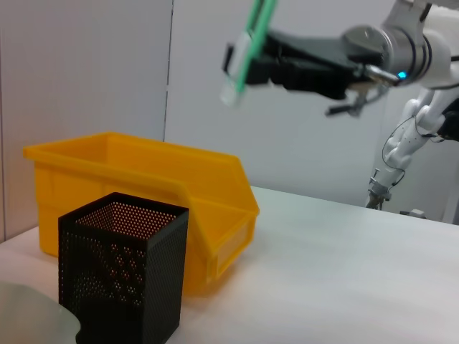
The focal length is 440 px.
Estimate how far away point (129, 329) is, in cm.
31.4
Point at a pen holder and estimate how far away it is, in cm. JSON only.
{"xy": [122, 266], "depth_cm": 30.3}
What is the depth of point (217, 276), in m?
0.42
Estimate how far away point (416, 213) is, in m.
2.12
